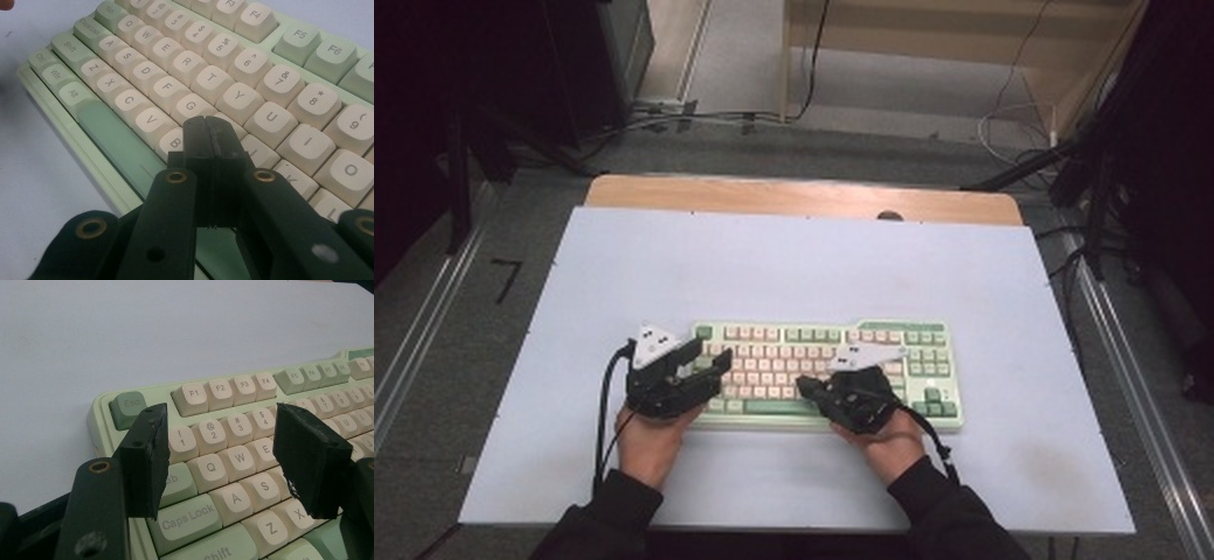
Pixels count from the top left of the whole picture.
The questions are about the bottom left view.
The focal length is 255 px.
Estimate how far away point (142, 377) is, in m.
0.21
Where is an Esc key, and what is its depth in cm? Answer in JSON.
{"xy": [127, 406], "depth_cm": 13.4}
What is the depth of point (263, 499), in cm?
12.7
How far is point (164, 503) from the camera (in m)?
0.12
